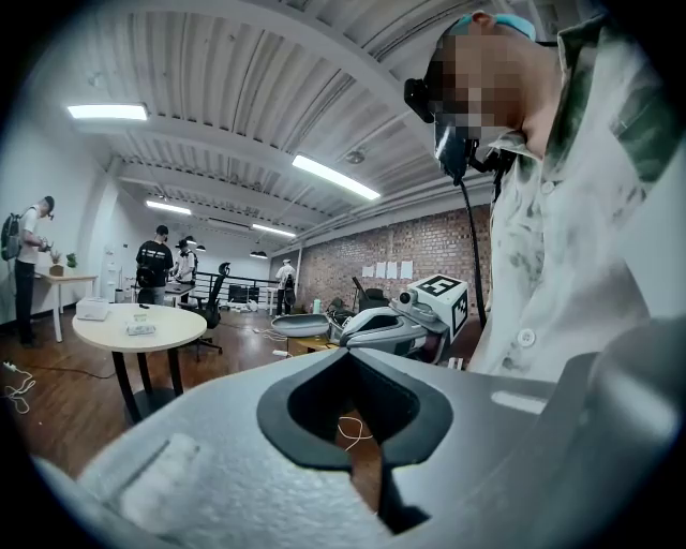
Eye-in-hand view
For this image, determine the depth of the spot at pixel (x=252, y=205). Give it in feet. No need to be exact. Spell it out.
eleven feet
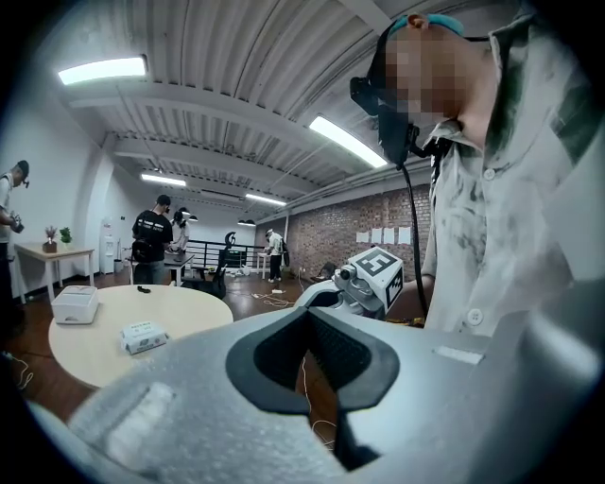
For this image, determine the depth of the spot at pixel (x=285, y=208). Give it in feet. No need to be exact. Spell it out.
eighteen feet
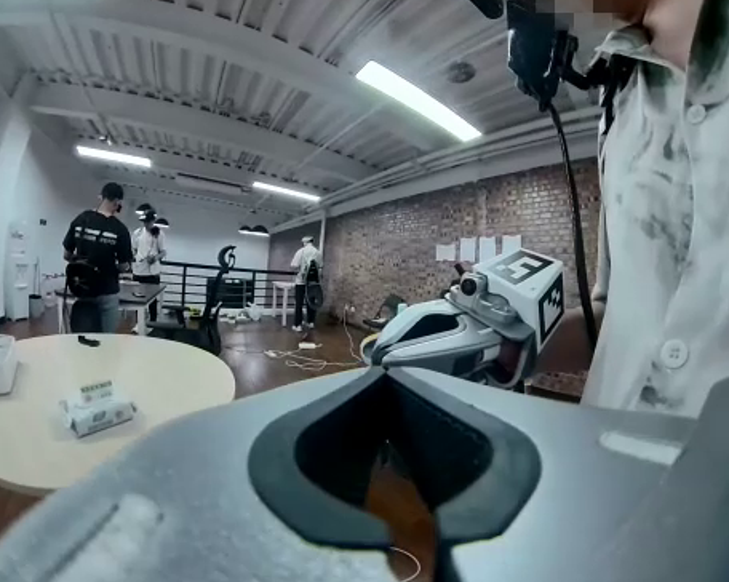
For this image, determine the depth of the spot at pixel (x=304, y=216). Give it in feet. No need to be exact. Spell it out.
nineteen feet
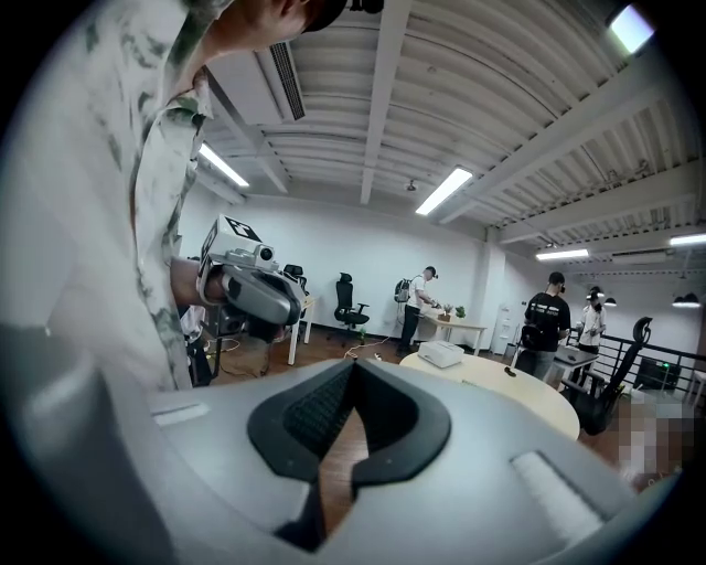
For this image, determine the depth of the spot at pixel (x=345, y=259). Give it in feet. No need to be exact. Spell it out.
eleven feet
